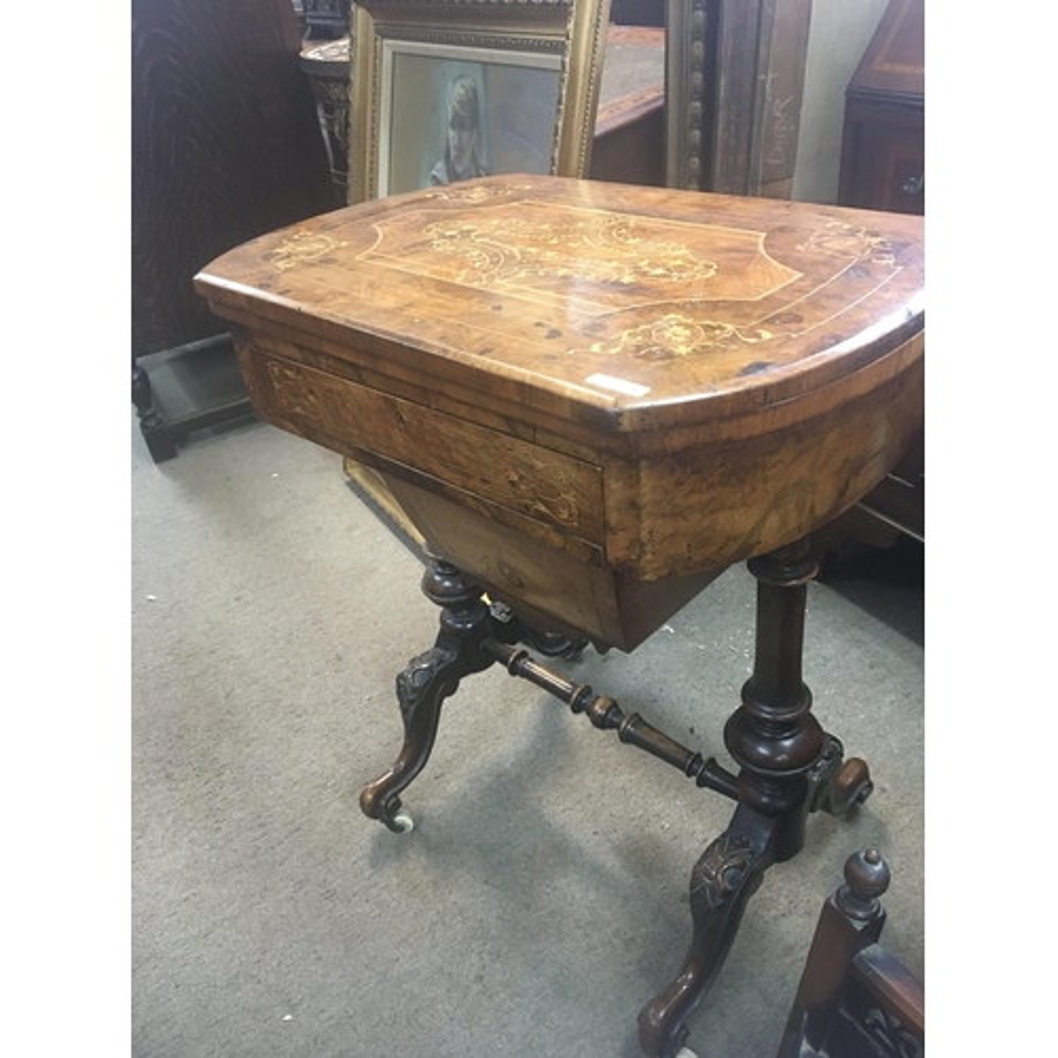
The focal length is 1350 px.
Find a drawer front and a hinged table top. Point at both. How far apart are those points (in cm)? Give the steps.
Drawer front: at (430, 445), depth ≈ 121.4 cm
Hinged table top: at (591, 290), depth ≈ 122.1 cm
Difference across the image ≈ 20.2 cm
Depth difference = 122.1 − 121.4 = 0.7 cm
Straight-line distance = √(difference across the image² + depth difference²) = √(20.2² + 0.7²) = 20.2 cm
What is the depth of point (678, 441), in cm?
104.0
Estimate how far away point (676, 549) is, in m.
1.107
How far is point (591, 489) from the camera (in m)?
1.097
